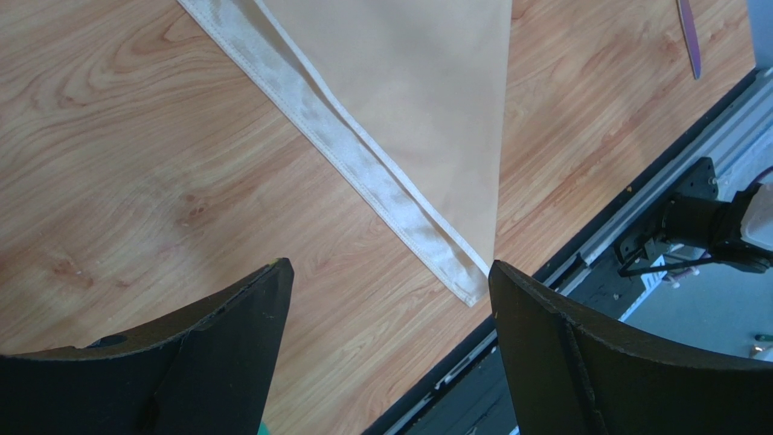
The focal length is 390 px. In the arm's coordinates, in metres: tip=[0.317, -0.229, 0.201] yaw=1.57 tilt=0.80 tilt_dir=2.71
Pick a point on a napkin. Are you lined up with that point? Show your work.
Napkin: pixel (409, 109)
Where the gripper would land, going straight down: (299, 208)
Offset right in the image ~ 0.098 m
Offset up in the image ~ 0.084 m
Image right, in the arm's axes = (cos(yaw), sin(yaw)) = (cos(1.57), sin(1.57)) = (0.001, 1.000)
Image up, in the arm's axes = (-sin(yaw), cos(yaw)) = (-1.000, 0.001)
Move = offset right * image right + offset up * image up = 0.098 * (0.001, 1.000) + 0.084 * (-1.000, 0.001) = (-0.084, 0.098) m
New position = tip + move = (0.317, -0.229) + (-0.084, 0.098) = (0.233, -0.131) m
Length of the move = sqrt((-0.084)**2 + 0.098**2) = 0.129 m
Lined up (within 0.02 m)? 0.129 >= 0.02, so no
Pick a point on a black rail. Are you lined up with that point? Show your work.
Black rail: pixel (581, 263)
Where the gripper would land, going straight down: (299, 208)
Offset right in the image ~ 0.342 m
Offset up in the image ~ -0.086 m
Image right, in the arm's axes = (cos(yaw), sin(yaw)) = (cos(1.57), sin(1.57)) = (0.001, 1.000)
Image up, in the arm's axes = (-sin(yaw), cos(yaw)) = (-1.000, 0.001)
Move = offset right * image right + offset up * image up = 0.342 * (0.001, 1.000) + (-0.086) * (-1.000, 0.001) = (0.086, 0.342) m
New position = tip + move = (0.317, -0.229) + (0.086, 0.342) = (0.403, 0.113) m
Length of the move = sqrt(0.086**2 + 0.342**2) = 0.353 m
Lined up (within 0.02 m)? 0.353 >= 0.02, so no
